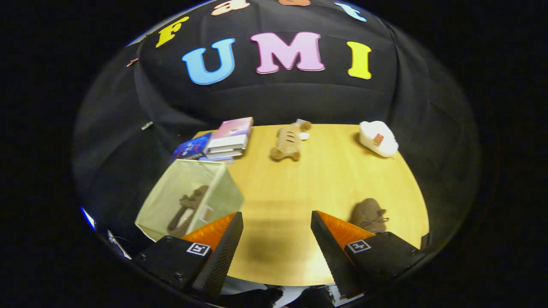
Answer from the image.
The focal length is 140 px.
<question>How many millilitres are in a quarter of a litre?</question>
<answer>250 millilitres</answer>
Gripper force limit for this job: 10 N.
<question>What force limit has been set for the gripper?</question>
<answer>10 N</answer>
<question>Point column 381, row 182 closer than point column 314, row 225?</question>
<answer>no</answer>
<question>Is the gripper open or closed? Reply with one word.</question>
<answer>Open</answer>
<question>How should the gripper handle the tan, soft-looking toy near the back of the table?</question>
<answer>Grip it gently around the middle</answer>
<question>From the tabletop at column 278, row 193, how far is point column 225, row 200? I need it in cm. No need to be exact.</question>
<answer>18</answer>
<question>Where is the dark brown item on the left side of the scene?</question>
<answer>It is inside the pale open-topped bin.</answer>
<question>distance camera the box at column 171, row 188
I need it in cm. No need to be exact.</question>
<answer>33</answer>
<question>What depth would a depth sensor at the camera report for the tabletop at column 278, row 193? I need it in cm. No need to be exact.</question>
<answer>43</answer>
